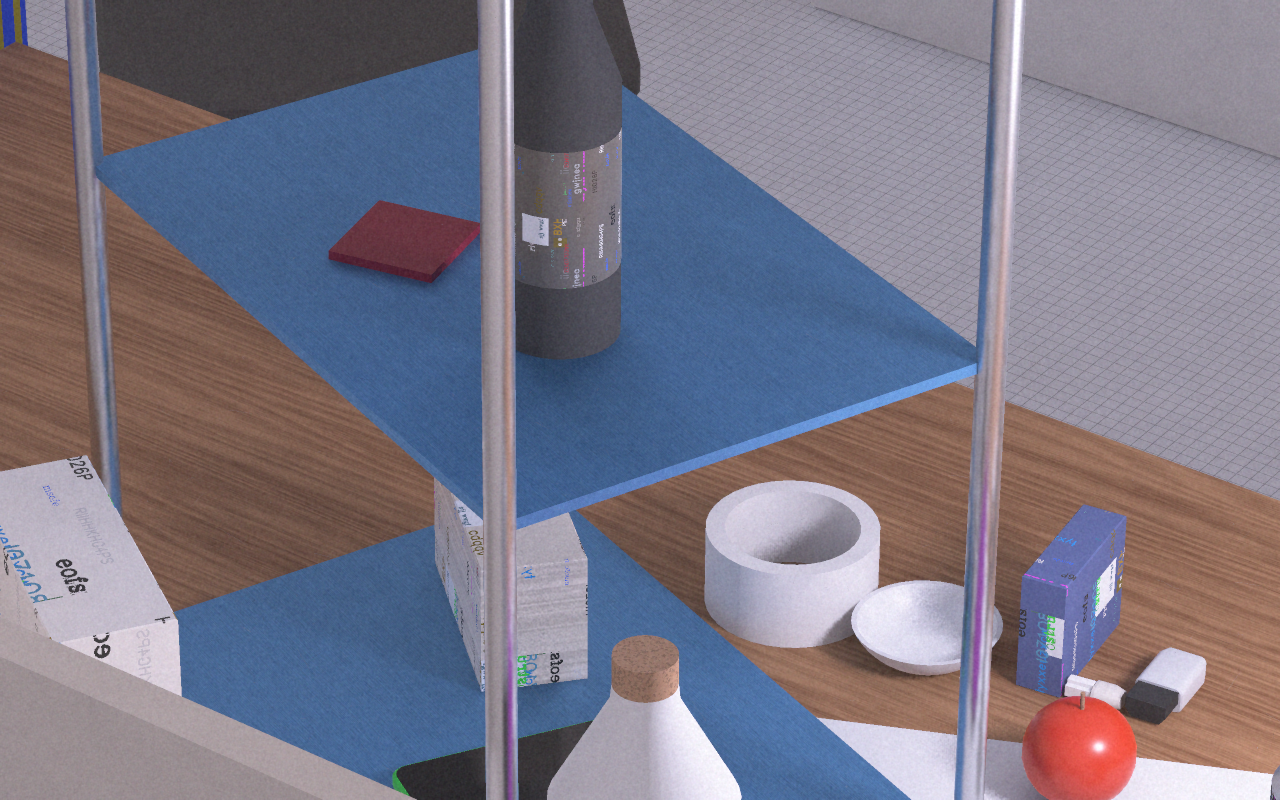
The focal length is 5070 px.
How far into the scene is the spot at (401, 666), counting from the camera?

about 278 cm

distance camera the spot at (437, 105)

about 271 cm

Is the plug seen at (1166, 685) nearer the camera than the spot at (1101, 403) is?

yes

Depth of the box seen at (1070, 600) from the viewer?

about 274 cm

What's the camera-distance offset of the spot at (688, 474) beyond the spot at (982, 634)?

about 40 cm

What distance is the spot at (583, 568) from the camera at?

about 273 cm

